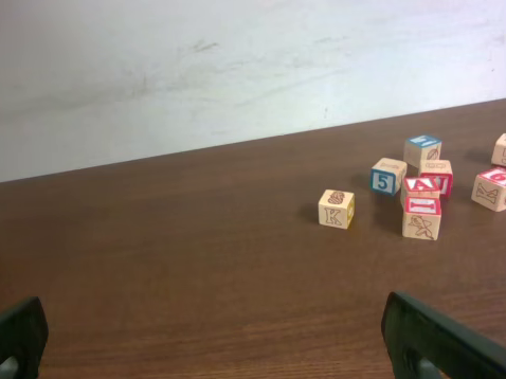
Where is the cube seen at x=499, y=186 left-right relative to the gripper fingers, and how far? A rough figure will do. Don't use digits.
Right by two hundred seventy-eight millimetres.
